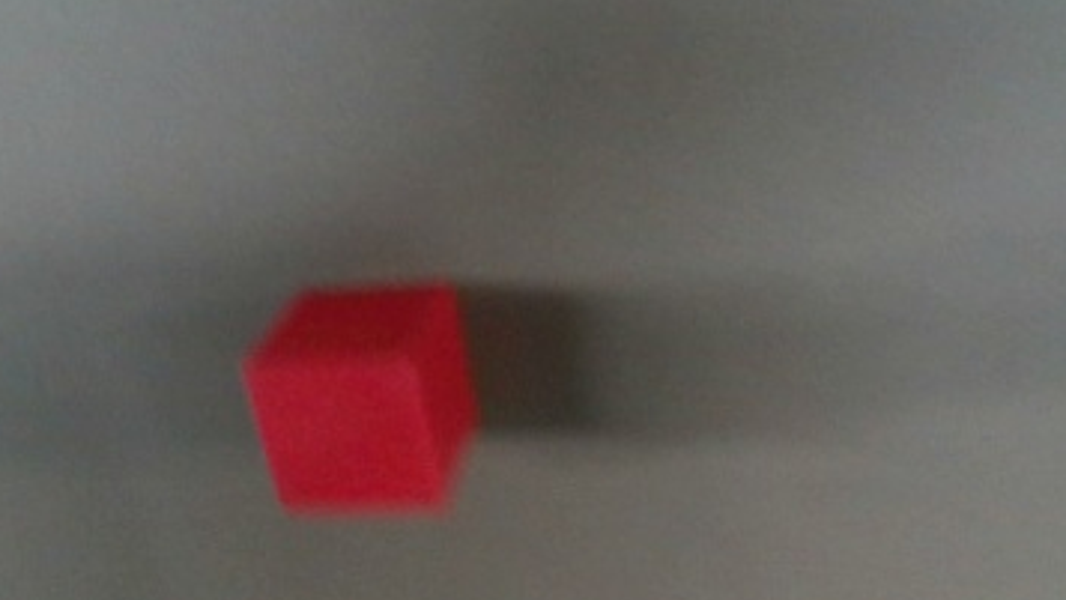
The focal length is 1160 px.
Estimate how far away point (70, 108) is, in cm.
25.0
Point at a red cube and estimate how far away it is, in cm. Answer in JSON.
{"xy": [362, 392], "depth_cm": 22.6}
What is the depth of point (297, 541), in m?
0.294
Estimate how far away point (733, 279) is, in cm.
24.1
